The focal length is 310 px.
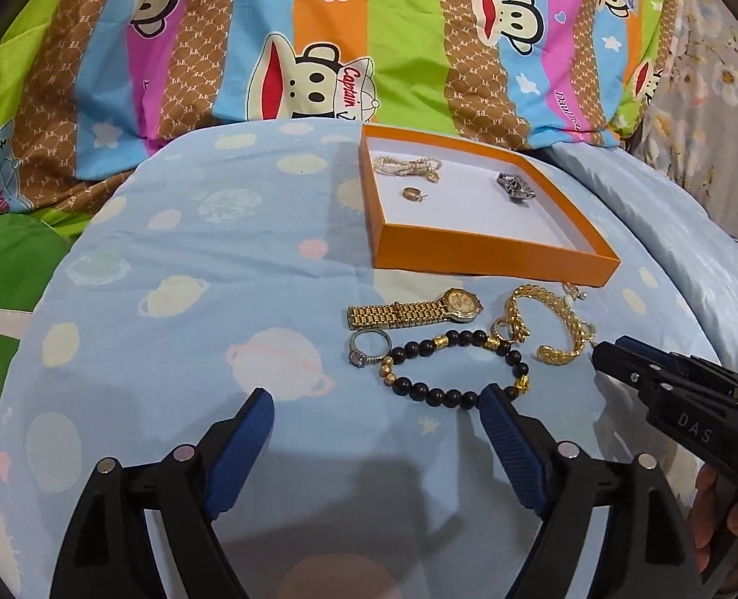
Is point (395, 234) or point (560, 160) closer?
point (395, 234)

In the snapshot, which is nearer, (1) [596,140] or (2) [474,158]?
(2) [474,158]

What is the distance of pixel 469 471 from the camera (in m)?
0.113

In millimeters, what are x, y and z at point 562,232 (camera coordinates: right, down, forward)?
(200, -71, 267)

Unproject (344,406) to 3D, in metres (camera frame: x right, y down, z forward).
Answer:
(-0.011, 0.047, 0.129)

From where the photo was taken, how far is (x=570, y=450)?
6.6 centimetres

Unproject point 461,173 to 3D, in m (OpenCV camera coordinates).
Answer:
(0.103, -0.142, 0.315)

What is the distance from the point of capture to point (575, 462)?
0.061 metres

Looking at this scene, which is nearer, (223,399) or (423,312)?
(223,399)

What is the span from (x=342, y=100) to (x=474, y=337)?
43.8 cm

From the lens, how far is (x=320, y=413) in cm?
12.5

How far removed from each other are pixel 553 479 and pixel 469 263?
0.481 feet

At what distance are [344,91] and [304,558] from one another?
55.1cm

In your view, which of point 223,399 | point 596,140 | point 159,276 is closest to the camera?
point 223,399

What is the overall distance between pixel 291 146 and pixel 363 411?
295mm

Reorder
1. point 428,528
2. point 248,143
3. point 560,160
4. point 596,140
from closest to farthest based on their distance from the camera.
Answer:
point 428,528 < point 248,143 < point 560,160 < point 596,140

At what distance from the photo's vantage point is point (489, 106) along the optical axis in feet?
1.458

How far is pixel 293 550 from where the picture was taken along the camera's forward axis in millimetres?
84

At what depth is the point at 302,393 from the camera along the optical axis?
130 mm

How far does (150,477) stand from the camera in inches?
2.38

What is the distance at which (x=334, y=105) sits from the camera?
1.348 ft

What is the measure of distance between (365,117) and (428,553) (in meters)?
0.519

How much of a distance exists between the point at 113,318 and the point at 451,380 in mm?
195
